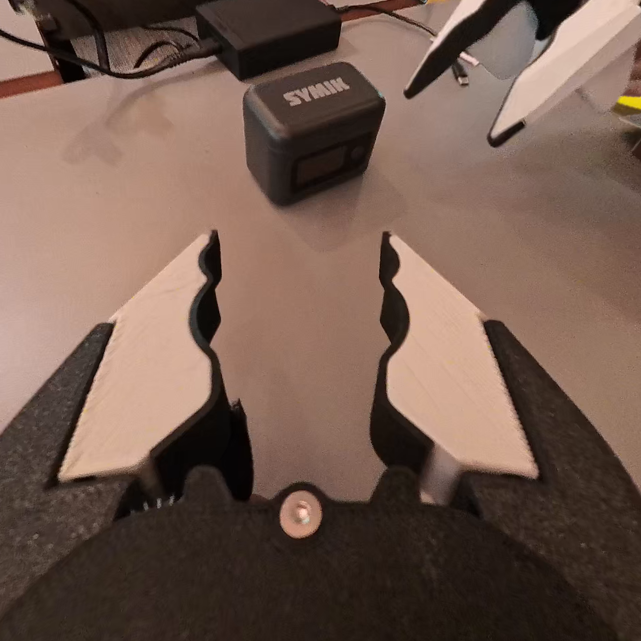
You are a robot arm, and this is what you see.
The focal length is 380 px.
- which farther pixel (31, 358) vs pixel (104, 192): Pixel (104, 192)
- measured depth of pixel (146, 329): 3.4 inches
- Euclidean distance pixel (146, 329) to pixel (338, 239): 6.3 inches
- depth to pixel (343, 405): 7.6 inches
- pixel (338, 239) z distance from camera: 9.0 inches
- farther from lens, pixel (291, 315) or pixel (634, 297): Pixel (634, 297)
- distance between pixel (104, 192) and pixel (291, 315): 5.6 inches
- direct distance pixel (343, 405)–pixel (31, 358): 6.1 inches
